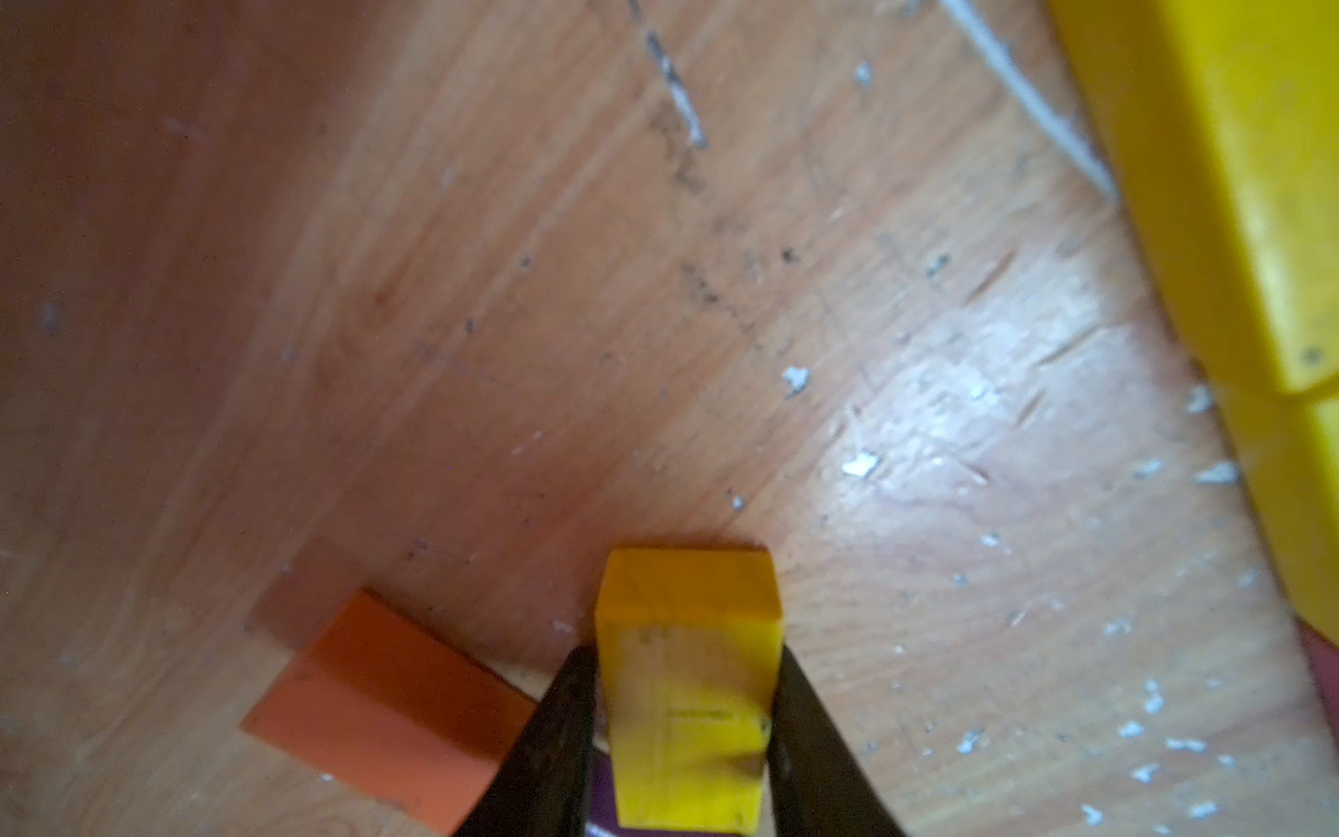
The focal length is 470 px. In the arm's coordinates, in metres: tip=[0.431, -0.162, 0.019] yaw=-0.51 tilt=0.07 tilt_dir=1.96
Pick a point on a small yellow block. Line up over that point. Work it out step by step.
Small yellow block: at (690, 626)
Spot straight below the gripper: (678, 669)
Offset right in the picture ~ 0.003 m
Offset up in the picture ~ 0.027 m
Picture right, in the arm's axes = (cos(yaw), sin(yaw)) = (cos(-0.51), sin(-0.51)) = (0.873, -0.488)
Picture up, in the arm's axes = (-sin(yaw), cos(yaw)) = (0.488, 0.873)
Move = offset right * picture right + offset up * picture up = 0.003 * (0.873, -0.488) + 0.027 * (0.488, 0.873) = (0.016, 0.022) m
Target = tip + move = (0.431, -0.162) + (0.016, 0.022) = (0.447, -0.140) m
Distance to move = sqrt(0.016**2 + 0.022**2) = 0.027 m
Lined up to begin with (within 0.02 m)? 0.027 >= 0.02, so no
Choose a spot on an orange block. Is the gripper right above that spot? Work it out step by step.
Orange block: at (383, 707)
Spot straight below the gripper: (678, 669)
Offset right in the picture ~ -0.050 m
Offset up in the picture ~ 0.006 m (measured parallel to the ground, though from here the point appears below the landing spot)
Picture right, in the arm's axes = (cos(yaw), sin(yaw)) = (cos(-0.51), sin(-0.51)) = (0.873, -0.488)
Picture up, in the arm's axes = (-sin(yaw), cos(yaw)) = (0.488, 0.873)
Move = offset right * picture right + offset up * picture up = -0.050 * (0.873, -0.488) + 0.006 * (0.488, 0.873) = (-0.041, 0.030) m
Target = tip + move = (0.431, -0.162) + (-0.041, 0.030) = (0.390, -0.132) m
Distance to move = sqrt((-0.041)**2 + 0.030**2) = 0.051 m
Lined up (within 0.02 m)? 0.051 >= 0.02, so no
